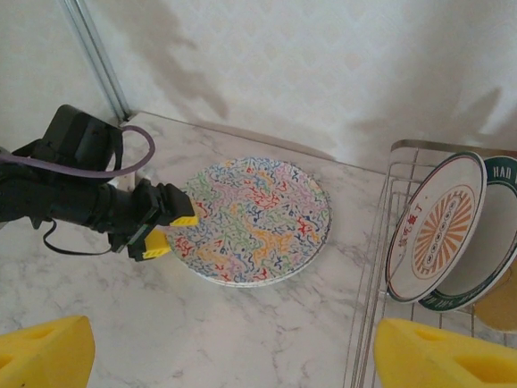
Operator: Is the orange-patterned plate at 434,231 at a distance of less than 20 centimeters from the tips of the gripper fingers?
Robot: No
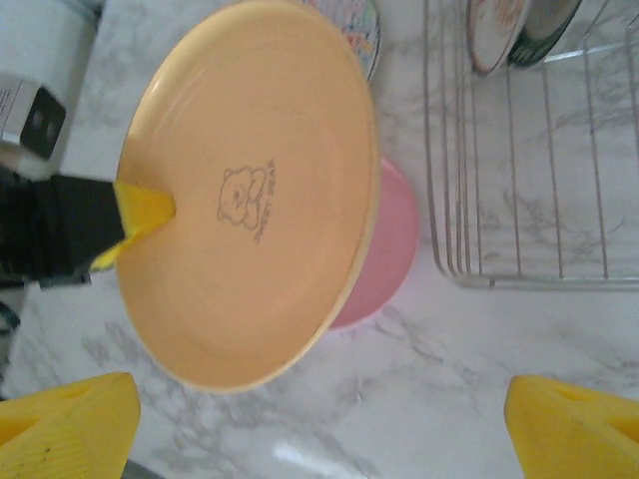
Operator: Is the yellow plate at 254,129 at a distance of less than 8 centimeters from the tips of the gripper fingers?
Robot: No
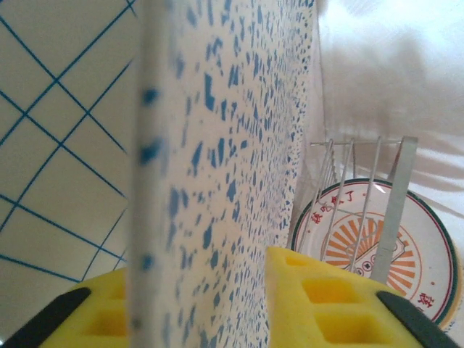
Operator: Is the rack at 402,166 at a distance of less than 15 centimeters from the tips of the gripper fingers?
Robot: No
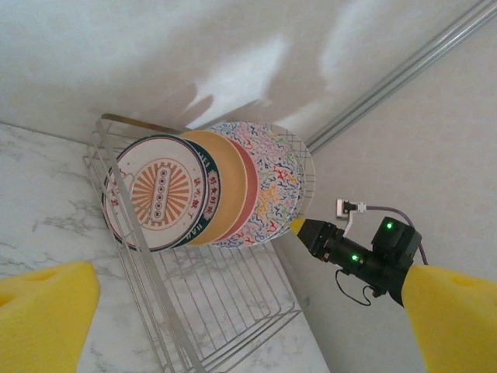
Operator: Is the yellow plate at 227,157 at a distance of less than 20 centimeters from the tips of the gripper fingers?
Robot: No
